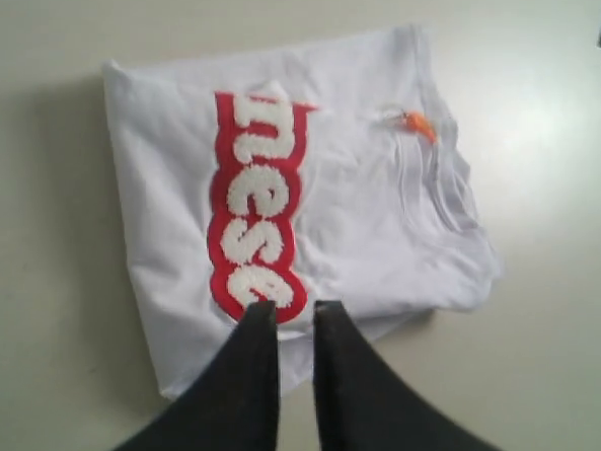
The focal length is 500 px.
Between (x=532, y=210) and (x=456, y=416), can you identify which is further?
(x=532, y=210)

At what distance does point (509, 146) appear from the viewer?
0.531 metres

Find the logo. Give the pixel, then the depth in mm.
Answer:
(256,218), 354 mm

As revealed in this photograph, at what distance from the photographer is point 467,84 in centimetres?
51.3

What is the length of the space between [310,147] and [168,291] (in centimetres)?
14.2

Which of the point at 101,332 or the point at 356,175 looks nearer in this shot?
the point at 101,332

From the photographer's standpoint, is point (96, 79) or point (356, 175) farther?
point (356, 175)

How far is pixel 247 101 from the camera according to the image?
1.121 feet

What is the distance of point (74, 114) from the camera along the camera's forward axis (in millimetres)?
325

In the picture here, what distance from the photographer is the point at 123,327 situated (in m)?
0.325

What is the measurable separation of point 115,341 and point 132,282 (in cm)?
3.9

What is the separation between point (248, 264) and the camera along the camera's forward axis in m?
0.353

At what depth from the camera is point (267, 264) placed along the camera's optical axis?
0.359 m

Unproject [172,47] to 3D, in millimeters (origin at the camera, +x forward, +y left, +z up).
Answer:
(362, 94, 131)

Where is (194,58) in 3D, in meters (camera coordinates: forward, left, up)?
(0.369, 0.080, 0.126)

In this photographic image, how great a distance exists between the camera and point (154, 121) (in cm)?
31.3

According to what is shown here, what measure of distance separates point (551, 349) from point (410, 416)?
510 mm

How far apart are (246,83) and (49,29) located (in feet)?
0.460
